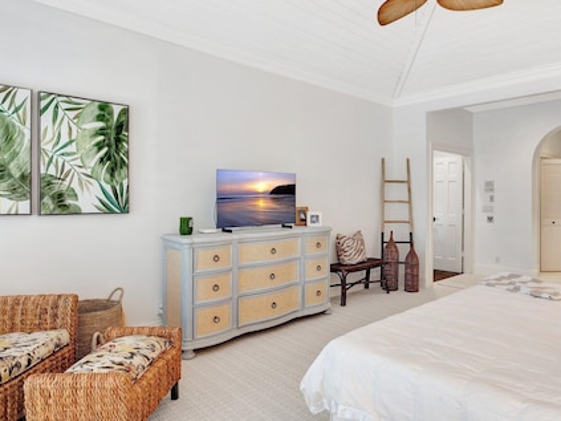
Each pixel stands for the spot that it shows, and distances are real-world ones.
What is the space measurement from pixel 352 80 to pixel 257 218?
91.2 inches

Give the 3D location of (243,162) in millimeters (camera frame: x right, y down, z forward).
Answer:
(-369, -506, 4347)

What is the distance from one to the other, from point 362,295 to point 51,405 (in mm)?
3884

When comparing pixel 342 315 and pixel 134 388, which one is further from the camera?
pixel 342 315

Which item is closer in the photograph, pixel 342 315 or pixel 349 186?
pixel 342 315

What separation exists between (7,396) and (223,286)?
5.41 feet

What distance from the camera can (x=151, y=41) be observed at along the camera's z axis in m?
3.76

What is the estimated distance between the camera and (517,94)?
450 cm

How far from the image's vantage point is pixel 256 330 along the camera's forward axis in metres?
3.87

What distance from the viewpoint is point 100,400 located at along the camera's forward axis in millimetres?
2036

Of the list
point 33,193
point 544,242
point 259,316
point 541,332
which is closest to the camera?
point 541,332

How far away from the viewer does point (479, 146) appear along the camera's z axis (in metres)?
6.52

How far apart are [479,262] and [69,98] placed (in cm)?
627

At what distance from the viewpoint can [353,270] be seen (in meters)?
4.93

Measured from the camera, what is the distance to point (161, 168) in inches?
151

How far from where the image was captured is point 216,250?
140 inches

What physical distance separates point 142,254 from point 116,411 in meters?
1.87

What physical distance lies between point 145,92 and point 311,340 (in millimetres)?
2678

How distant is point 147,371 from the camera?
7.74ft

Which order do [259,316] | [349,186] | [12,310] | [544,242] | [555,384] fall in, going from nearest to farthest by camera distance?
1. [555,384]
2. [12,310]
3. [259,316]
4. [349,186]
5. [544,242]

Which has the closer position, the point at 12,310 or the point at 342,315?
the point at 12,310

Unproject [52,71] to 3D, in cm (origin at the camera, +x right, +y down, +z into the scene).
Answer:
(-171, -106, 334)

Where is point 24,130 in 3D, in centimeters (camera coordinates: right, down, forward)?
(-183, -58, 321)
